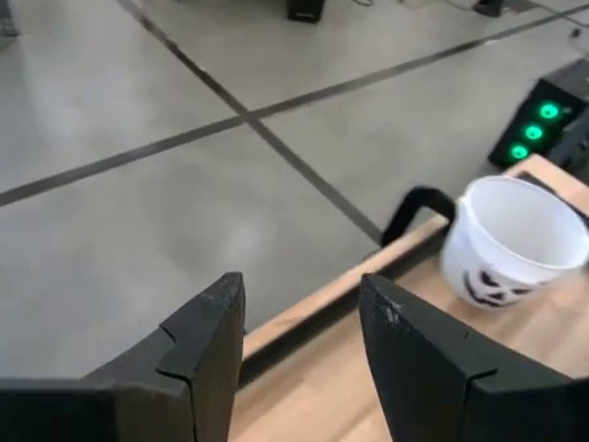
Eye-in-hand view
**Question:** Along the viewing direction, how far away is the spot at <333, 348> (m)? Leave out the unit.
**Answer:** 0.49

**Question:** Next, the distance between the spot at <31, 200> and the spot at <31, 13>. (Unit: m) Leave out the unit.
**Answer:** 1.66

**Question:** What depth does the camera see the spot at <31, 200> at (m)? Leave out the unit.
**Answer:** 1.62

